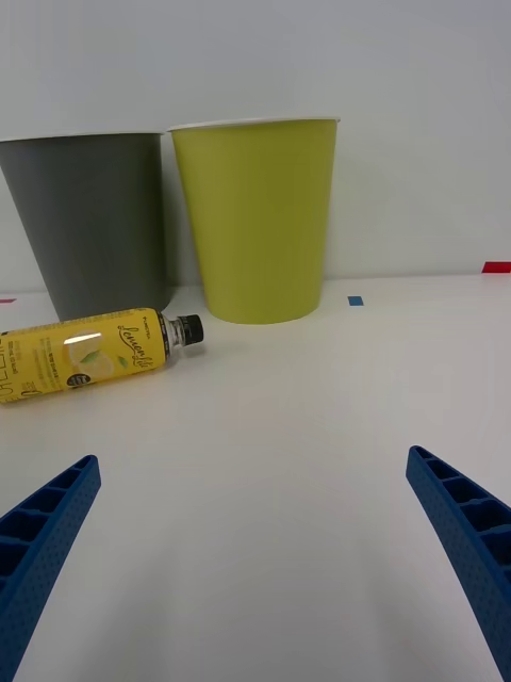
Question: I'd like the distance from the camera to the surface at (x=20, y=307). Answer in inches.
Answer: 25.4 inches

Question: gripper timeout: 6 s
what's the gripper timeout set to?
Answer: 6 s

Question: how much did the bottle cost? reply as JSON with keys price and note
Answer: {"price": null, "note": "can't tell the price from the photo"}

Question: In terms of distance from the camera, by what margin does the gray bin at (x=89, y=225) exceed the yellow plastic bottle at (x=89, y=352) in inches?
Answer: 3.9 inches

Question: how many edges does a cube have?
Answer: 12 edges

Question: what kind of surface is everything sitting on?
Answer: A plain, smooth white surface.

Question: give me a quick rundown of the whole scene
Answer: Two tapered bins, one dark gray and one yellow-green, stand side by side against a pale wall. A yellow bottle with a black cap lies on its side in front of the gray one, partly cut off by the left edge. Two blue gripper fingers show at the bottom corners, with nothing between them.

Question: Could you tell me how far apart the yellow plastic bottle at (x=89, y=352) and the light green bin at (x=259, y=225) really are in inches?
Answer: 8.8 inches

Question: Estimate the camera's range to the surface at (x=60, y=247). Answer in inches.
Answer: 19.4 inches

